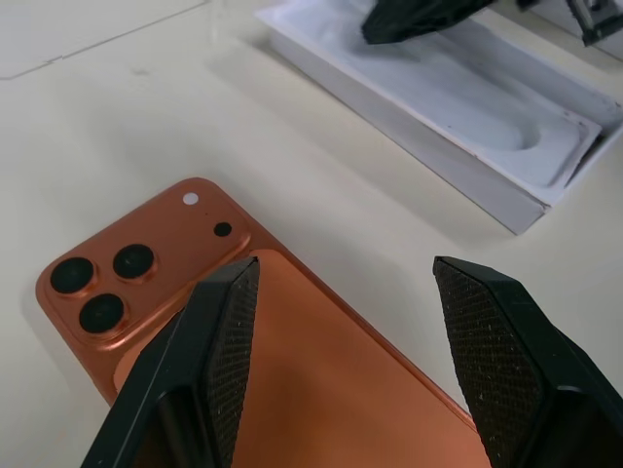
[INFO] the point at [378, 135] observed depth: 20.8 cm
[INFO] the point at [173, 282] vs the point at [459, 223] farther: The point at [459, 223]
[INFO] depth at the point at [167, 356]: 6.3 cm
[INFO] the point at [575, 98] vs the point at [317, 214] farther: The point at [575, 98]
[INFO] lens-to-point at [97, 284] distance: 14.4 cm
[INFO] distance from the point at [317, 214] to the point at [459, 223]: 6.8 cm
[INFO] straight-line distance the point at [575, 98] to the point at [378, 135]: 12.0 cm
